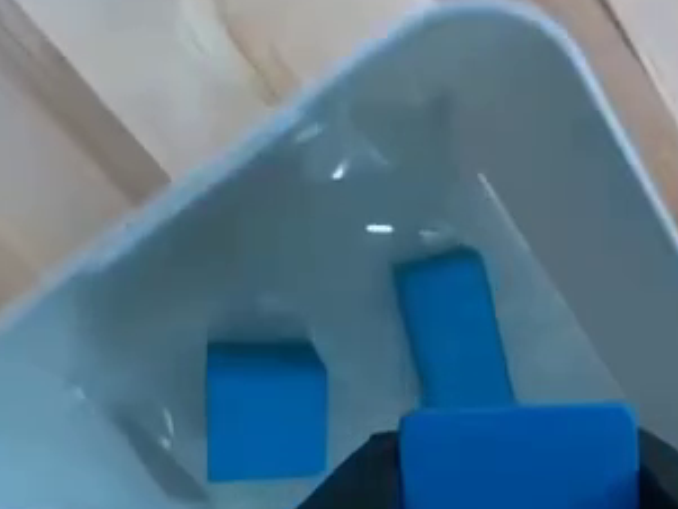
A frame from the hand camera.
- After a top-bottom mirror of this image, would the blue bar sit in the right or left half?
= right
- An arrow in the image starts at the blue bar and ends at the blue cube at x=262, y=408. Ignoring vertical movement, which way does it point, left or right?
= left
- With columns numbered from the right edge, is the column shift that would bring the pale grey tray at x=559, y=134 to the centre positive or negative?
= positive
